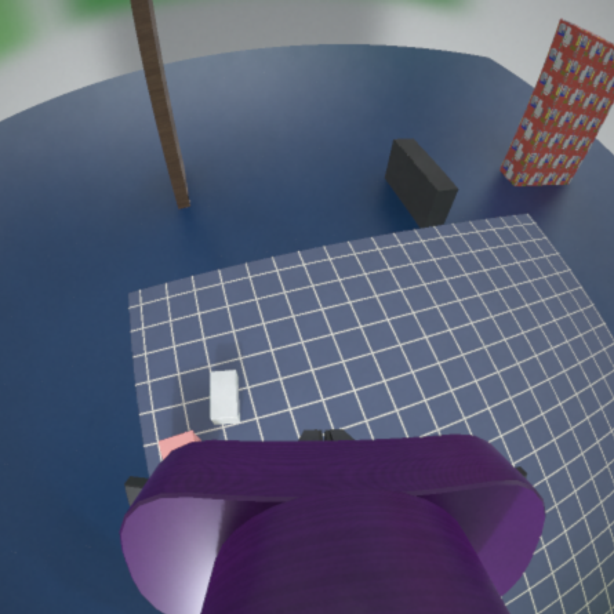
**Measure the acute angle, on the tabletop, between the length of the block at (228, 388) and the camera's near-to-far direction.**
11°

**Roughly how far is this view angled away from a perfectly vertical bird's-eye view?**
34°

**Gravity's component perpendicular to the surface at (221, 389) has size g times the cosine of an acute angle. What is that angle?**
0°

